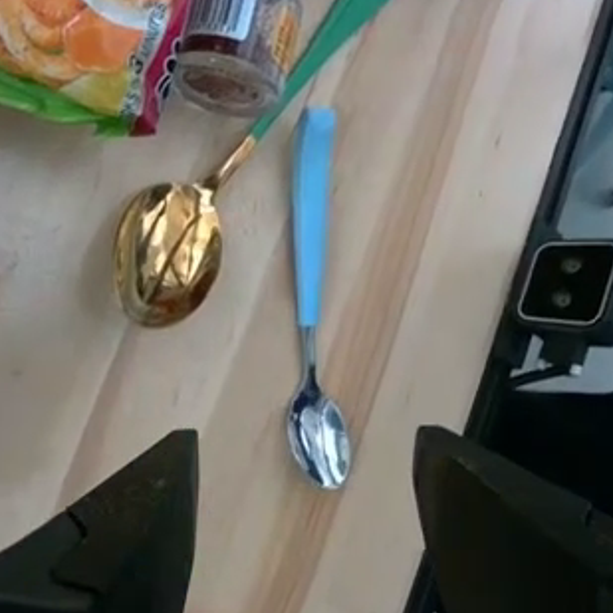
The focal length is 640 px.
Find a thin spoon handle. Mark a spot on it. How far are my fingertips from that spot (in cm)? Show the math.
Where the fingertips would meet: at (310, 453), depth ~ 11.0 cm
Thin spoon handle: at (314, 143), depth ~ 25.4 cm
Ahead = object depth - fingertip depth = 25.4 - 11.0 = 14.4 cm
Right of the fingertips ~ 1.5 cm
Down from the fingertips ~ -9.7 cm
Total distance = sqrt(ahead**2 + right**2 + down**2) = sqrt(14.4**2 + 1.5**2 + (-9.7)**2) = 17.4 cm
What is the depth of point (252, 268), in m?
0.260
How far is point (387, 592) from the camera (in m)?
0.310
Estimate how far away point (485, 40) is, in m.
0.317
